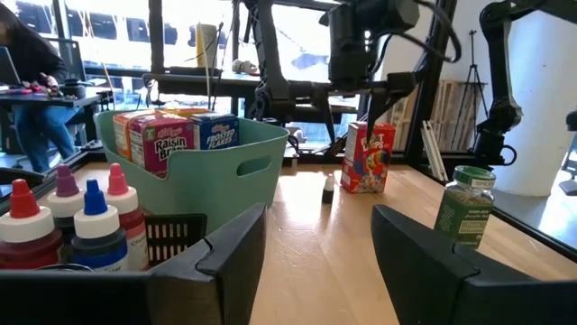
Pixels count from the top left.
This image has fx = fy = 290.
* **point x=171, y=69 depth value:** 104.8 centimeters
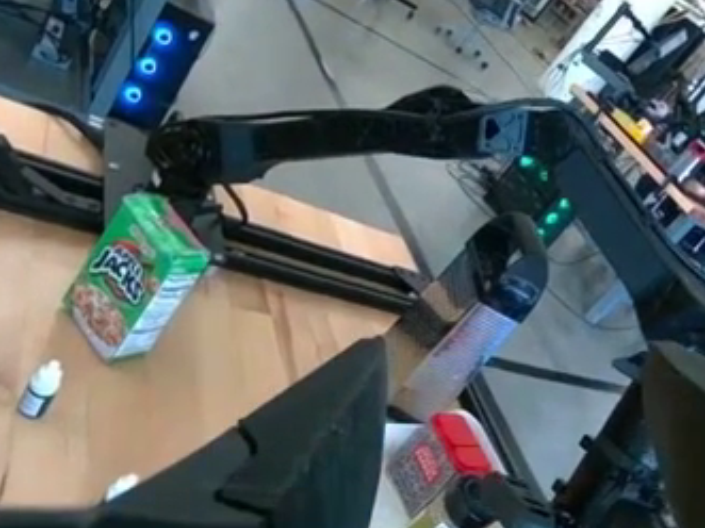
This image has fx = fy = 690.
* **point x=667, y=118 depth value:** 359.3 centimeters
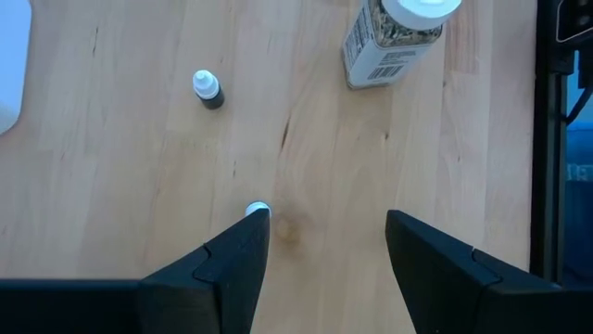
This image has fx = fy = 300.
* **point x=562, y=260 depth value:** 26.7 centimeters
